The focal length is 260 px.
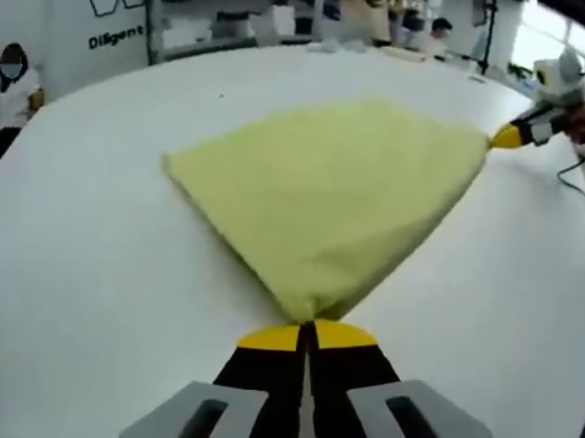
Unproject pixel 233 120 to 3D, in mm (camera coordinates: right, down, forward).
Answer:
(-75, -124, 311)

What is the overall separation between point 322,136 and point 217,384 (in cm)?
25.2

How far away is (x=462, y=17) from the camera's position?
3382 mm

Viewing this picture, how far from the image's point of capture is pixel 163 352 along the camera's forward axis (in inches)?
4.39

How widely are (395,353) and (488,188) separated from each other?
21.9 cm

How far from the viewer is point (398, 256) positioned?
0.519ft

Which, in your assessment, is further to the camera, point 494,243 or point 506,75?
point 506,75

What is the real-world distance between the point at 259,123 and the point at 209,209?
0.485 ft

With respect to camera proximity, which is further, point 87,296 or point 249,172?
point 249,172

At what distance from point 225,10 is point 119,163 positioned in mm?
2699

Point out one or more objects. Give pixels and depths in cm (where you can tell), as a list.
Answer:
- yellow garment (327,196): 19.1 cm
- white table (74,264)

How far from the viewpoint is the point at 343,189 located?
19.9cm

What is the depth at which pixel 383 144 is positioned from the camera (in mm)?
265

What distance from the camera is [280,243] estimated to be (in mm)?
152

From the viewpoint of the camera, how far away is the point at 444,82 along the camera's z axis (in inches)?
26.29

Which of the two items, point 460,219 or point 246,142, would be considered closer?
point 460,219

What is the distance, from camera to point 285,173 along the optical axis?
0.700 ft

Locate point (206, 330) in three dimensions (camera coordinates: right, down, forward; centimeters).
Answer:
(-4.5, 5.9, 12.4)
